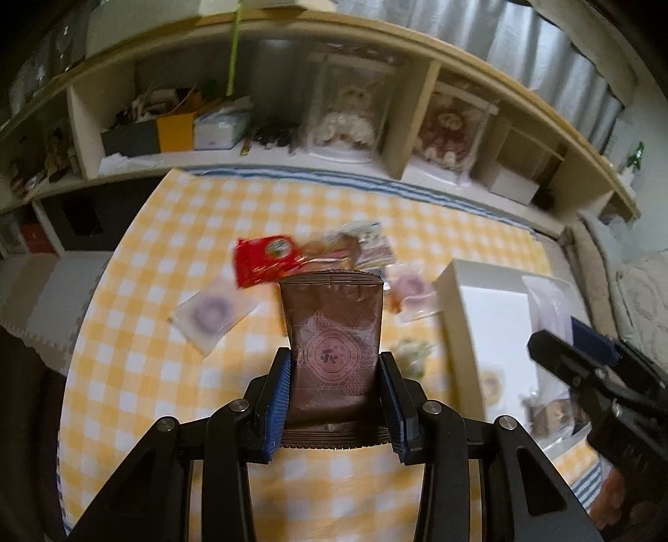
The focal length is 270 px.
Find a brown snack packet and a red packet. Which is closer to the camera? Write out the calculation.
Brown snack packet: pixel (332, 311), depth ≈ 11.3 cm
Red packet: pixel (265, 258), depth ≈ 28.4 cm
Comparison: 11.3 < 28.4
Closer to the camera: brown snack packet
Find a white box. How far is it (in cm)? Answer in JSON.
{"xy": [502, 181], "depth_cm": 52.0}
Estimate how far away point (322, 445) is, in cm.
9.9
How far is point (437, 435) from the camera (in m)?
0.063
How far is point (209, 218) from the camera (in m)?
0.323
